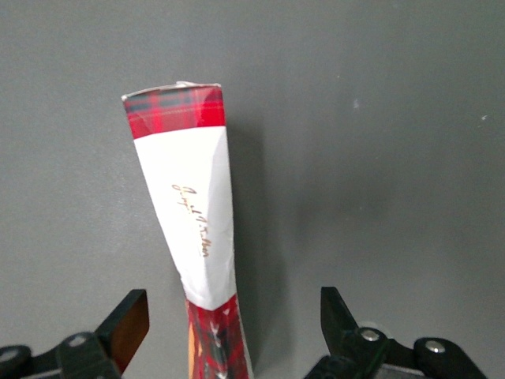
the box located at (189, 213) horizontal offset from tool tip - Left 1.5 cm
